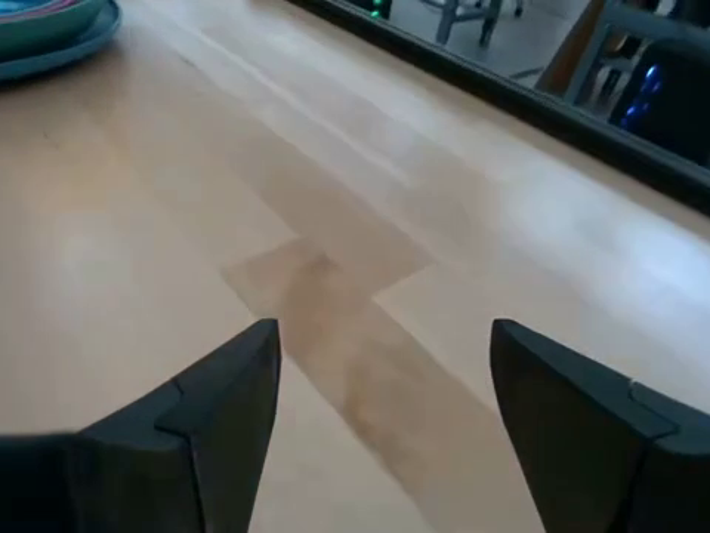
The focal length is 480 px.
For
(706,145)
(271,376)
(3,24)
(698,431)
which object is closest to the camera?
(698,431)

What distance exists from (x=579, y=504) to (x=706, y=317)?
0.699ft

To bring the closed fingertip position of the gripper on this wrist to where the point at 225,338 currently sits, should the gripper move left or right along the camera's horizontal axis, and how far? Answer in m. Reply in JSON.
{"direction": "left", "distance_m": 0.058}

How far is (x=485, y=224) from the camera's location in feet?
0.890

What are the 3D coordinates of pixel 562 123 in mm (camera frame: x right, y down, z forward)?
(160, -110, 375)

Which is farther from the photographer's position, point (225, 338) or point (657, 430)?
point (225, 338)

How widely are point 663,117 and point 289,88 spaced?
2119mm

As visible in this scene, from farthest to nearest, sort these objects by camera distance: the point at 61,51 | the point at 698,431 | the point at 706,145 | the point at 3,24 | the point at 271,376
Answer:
the point at 706,145
the point at 61,51
the point at 3,24
the point at 271,376
the point at 698,431

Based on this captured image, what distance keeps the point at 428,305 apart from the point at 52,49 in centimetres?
29.6

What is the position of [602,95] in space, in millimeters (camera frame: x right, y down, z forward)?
(1195, -825, 2350)

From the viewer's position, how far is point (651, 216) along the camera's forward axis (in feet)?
0.999

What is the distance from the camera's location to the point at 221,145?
295mm

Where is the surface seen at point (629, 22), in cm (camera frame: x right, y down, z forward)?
(120.0, -106.5, 212.8)

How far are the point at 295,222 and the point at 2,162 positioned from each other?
0.160 metres

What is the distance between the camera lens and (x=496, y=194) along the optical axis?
0.298m

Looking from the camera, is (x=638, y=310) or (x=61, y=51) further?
(x=61, y=51)

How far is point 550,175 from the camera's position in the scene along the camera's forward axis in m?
0.327

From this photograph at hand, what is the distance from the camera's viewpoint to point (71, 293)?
192 mm

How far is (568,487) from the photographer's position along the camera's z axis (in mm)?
79

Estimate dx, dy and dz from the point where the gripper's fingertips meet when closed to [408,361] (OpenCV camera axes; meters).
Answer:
(0.013, 0.019, 0.082)

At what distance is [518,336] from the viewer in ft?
0.312

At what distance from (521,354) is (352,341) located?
4.27 inches

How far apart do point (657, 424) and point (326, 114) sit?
31.8 cm

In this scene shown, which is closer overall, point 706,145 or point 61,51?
point 61,51

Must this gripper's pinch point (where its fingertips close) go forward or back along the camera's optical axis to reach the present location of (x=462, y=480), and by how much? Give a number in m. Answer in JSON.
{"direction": "forward", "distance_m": 0.049}

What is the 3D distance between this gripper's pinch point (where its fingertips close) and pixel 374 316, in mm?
98

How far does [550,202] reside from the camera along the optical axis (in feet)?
0.984
